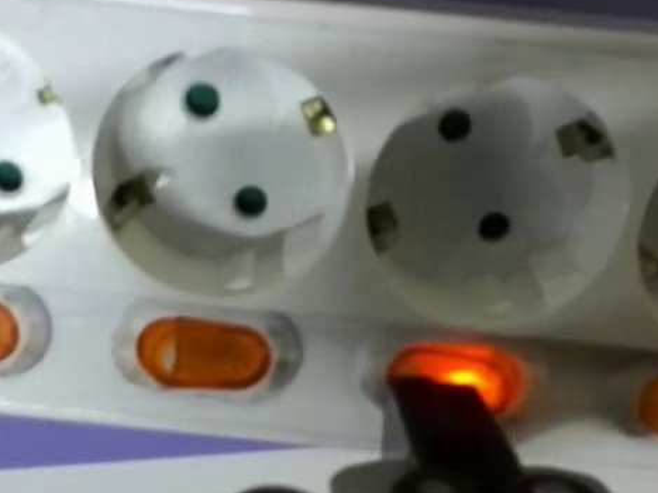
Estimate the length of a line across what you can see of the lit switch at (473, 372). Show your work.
True size: about 2.1 cm
Edge pixels: (405, 349), (525, 391)
Size in pixels = sqrt((525 - 405)^2 + (391 - 349)^2) = 127 px
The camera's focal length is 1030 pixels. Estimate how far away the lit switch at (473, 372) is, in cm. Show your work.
Depth = focal length * true size / size in pixels = 1030 * 2.1 / 127 = 17.0 cm
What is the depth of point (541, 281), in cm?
17.1
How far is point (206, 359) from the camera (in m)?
0.172
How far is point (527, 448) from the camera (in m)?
0.178
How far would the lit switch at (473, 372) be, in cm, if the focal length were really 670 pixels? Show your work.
Depth = focal length * true size / size in pixels = 670 * 2.1 / 127 = 11.1 cm
